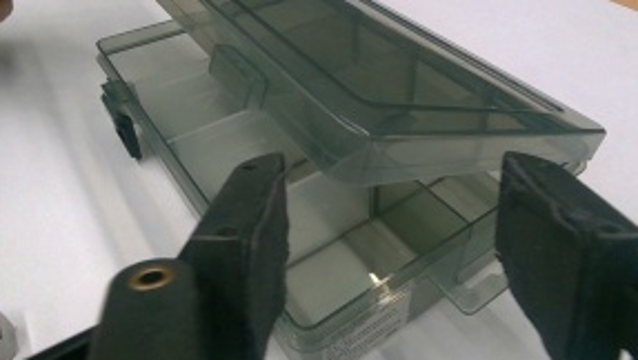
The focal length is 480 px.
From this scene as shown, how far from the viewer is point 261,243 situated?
7.1 centimetres

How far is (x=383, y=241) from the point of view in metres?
0.199

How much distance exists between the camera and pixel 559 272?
69mm

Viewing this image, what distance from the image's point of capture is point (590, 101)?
267mm

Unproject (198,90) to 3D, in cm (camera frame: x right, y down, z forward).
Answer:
(-5.9, -4.5, 24.2)

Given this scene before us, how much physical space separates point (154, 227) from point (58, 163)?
0.071 metres

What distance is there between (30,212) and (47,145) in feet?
0.156

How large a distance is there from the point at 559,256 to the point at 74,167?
0.765 ft

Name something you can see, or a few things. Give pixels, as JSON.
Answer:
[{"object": "small pale label", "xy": [354, 350]}]

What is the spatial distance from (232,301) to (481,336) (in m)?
0.131

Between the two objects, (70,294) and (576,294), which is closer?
(576,294)

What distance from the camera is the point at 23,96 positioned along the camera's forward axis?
28.8cm

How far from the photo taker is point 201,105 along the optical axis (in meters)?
0.246

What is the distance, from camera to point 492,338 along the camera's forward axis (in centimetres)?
17.1

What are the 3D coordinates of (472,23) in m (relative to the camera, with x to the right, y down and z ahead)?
(0.111, -0.113, 0.337)

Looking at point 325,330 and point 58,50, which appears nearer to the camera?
point 325,330

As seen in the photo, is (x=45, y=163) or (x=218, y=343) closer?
(x=218, y=343)

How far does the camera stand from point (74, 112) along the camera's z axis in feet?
0.907
